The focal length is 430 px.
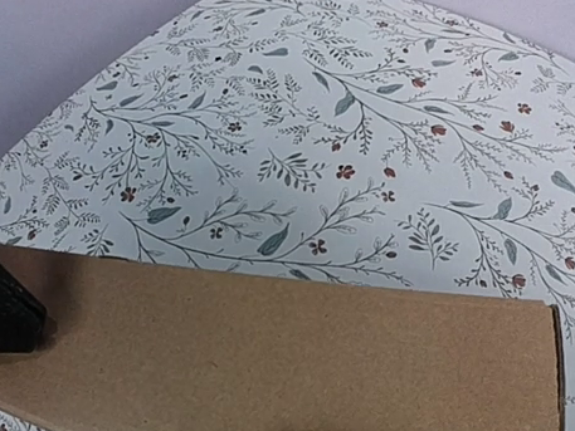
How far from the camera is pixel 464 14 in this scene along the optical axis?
0.51m

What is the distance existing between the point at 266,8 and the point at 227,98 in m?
0.21

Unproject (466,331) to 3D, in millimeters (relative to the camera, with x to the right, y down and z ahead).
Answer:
(49, 31, 107)

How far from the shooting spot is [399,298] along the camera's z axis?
11.5 centimetres

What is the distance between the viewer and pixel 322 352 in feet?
0.35

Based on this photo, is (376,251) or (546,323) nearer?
(546,323)

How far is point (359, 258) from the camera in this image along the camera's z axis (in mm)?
327

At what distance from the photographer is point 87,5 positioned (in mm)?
519

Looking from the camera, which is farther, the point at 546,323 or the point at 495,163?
the point at 495,163

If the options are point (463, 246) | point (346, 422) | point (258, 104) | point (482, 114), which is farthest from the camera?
point (258, 104)

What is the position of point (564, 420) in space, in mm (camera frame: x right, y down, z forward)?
(75, 52, 89)

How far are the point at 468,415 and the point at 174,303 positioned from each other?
0.09 metres

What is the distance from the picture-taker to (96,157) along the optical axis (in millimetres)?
440

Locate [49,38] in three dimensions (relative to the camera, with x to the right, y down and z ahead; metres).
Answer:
(-0.323, -0.252, 0.497)

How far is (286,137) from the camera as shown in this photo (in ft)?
1.35

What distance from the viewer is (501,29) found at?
1.591 feet

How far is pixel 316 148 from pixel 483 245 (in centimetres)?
17.4

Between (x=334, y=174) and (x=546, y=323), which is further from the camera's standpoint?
(x=334, y=174)

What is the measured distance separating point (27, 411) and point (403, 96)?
1.378ft

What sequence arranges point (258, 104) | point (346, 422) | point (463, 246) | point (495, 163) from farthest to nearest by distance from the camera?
point (258, 104) > point (495, 163) > point (463, 246) > point (346, 422)

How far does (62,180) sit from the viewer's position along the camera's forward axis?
0.43m

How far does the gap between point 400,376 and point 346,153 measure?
11.97 inches
